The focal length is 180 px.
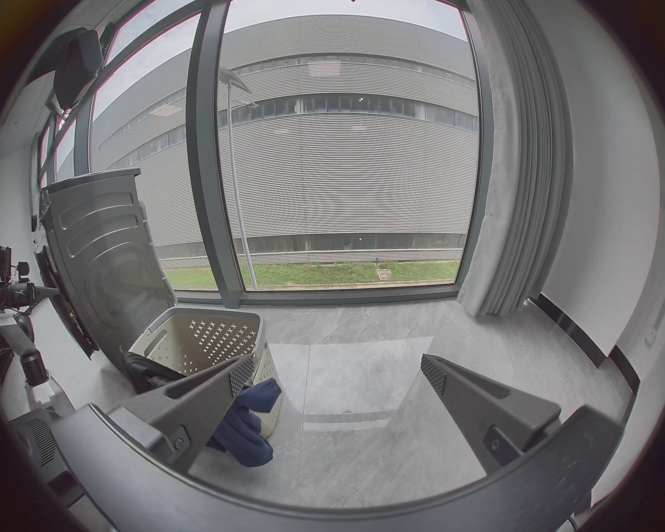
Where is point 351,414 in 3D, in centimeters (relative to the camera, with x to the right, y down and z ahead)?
(6.3, 49.4, 49.6)

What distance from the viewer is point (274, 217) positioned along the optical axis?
903mm

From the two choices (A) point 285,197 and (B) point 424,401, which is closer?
(B) point 424,401

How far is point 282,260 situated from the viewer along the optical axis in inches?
39.98

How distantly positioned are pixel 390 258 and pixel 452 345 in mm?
570

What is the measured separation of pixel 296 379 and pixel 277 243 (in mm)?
680

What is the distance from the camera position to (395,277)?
42.68 inches

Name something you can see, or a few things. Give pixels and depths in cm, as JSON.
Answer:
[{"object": "blue garment", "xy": [249, 422], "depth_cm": 26.6}]

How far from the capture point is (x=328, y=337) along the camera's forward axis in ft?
2.71

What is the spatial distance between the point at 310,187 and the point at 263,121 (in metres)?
0.41

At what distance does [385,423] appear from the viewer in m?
0.46

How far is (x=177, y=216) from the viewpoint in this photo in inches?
33.53

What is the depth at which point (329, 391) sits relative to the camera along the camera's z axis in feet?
1.90

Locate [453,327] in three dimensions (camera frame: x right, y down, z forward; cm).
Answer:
(63.8, 32.4, 82.0)

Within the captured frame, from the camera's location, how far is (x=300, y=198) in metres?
0.87

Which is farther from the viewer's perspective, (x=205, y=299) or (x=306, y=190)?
(x=205, y=299)

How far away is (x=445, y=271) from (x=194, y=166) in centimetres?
151.8

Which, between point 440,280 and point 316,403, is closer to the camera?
point 316,403
